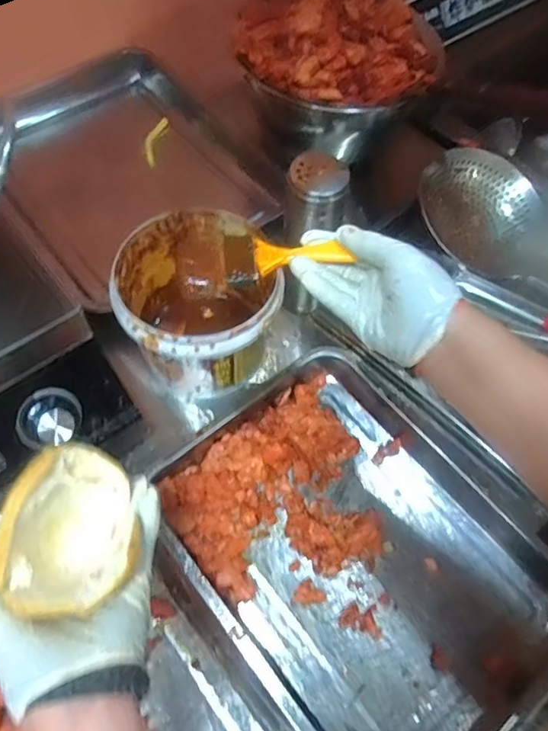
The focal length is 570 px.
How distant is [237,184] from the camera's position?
0.839 m

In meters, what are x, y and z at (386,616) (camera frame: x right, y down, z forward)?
(0.109, 0.245, 0.558)

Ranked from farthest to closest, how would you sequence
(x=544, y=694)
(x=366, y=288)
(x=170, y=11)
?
(x=170, y=11) → (x=544, y=694) → (x=366, y=288)

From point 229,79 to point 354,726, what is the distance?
950mm

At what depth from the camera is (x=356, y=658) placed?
54.1 centimetres

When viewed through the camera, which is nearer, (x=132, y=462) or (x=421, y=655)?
(x=421, y=655)

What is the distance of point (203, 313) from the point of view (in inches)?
28.34

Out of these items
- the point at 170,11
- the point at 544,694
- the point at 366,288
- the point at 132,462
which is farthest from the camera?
the point at 170,11

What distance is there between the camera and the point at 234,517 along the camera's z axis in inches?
23.13

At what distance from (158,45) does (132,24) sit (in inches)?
1.95

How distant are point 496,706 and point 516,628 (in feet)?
0.237

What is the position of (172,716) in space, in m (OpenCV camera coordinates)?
(-0.090, 0.311, 0.512)

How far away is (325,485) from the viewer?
24.26 inches

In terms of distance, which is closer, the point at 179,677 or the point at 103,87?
the point at 179,677

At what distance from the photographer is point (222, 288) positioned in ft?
1.540

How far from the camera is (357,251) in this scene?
1.508 feet

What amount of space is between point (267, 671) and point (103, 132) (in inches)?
31.89

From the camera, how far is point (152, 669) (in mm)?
525

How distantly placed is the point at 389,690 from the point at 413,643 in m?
0.046

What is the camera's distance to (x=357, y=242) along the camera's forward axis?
18.07 inches

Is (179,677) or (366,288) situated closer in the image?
(366,288)

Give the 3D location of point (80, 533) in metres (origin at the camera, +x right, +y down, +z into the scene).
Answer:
(-0.147, 0.127, 0.435)

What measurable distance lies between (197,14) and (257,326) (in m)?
0.663
